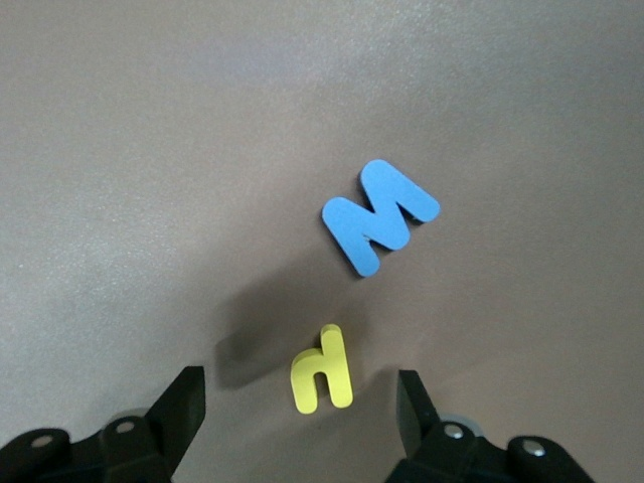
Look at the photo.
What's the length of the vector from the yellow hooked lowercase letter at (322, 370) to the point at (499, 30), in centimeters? Approx. 14.1 centimeters
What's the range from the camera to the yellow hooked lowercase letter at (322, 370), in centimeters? Approx. 15.2 centimeters
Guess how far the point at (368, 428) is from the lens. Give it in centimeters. Approx. 16.6 centimeters
